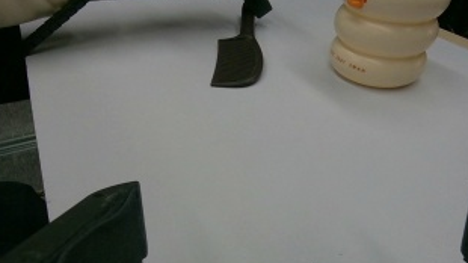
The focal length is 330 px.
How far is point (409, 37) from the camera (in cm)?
30.0
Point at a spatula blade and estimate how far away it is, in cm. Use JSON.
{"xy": [236, 61], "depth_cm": 35.8}
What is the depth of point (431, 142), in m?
0.275
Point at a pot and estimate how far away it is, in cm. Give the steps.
Location: (387, 38)
Endpoints: (332, 40), (434, 40)
Apparent span = 434 - 332 = 102 px
True span: about 9.7 cm
Depth = focal length * true span / apparent span = 330 * 9.7 / 102 = 31.4 cm
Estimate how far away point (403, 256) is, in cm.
19.0
